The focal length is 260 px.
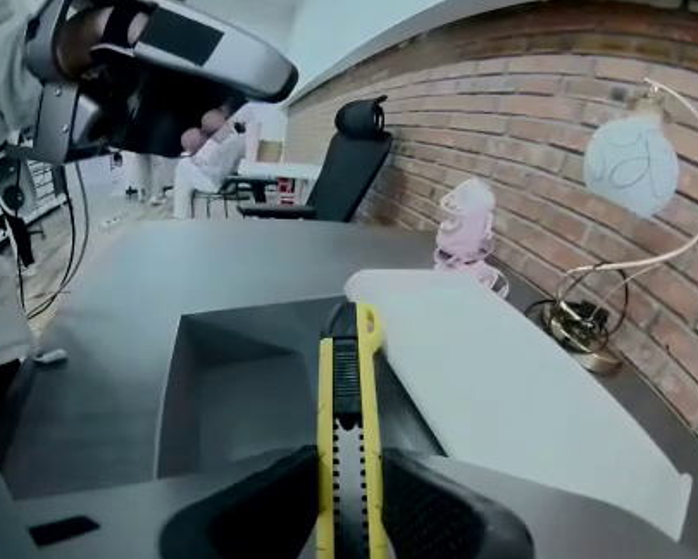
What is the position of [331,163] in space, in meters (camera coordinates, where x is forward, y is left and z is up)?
(1.205, 0.082, 0.552)

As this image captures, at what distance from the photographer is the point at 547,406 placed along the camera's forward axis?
0.375ft

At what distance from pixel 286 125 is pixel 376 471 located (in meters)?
4.502

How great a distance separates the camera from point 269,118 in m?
3.695

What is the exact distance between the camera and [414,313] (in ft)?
0.559

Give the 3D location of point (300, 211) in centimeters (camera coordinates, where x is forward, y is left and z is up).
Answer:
(80.5, 14.9, 21.4)

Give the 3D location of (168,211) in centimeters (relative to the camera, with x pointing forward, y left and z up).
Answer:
(291.8, 226.0, 91.8)

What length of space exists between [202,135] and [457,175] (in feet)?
2.501

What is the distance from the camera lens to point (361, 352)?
0.117 meters

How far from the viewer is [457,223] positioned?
1.653 feet

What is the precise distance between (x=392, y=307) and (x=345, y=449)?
9.7 cm

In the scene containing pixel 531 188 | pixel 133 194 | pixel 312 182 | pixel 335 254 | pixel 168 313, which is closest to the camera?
pixel 168 313

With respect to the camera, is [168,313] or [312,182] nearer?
[168,313]

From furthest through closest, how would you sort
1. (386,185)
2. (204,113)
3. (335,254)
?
1. (386,185)
2. (335,254)
3. (204,113)

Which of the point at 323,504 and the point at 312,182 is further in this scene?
the point at 312,182

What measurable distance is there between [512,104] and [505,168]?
172 millimetres

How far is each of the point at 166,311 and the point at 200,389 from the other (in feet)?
0.422

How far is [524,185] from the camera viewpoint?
53.6cm

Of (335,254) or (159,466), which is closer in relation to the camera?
(159,466)

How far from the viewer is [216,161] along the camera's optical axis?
224.1 centimetres

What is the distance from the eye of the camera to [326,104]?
196.0 cm

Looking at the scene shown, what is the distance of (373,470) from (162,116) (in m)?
0.222

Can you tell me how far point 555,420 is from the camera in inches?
4.17
